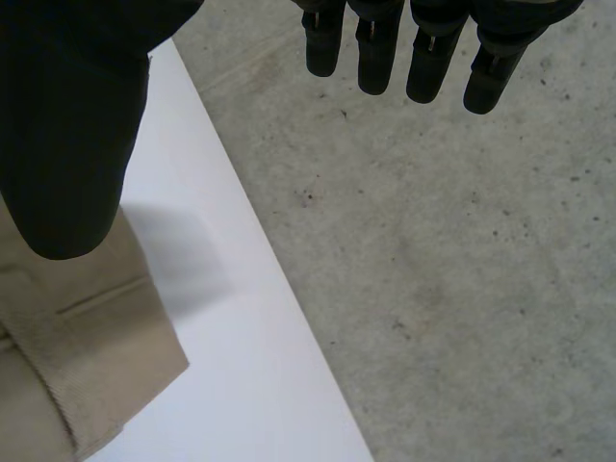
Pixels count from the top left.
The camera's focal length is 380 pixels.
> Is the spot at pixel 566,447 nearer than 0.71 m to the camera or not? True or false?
true
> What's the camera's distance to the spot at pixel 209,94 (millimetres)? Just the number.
538
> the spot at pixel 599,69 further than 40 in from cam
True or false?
false
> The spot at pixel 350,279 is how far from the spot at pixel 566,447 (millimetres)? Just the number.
318
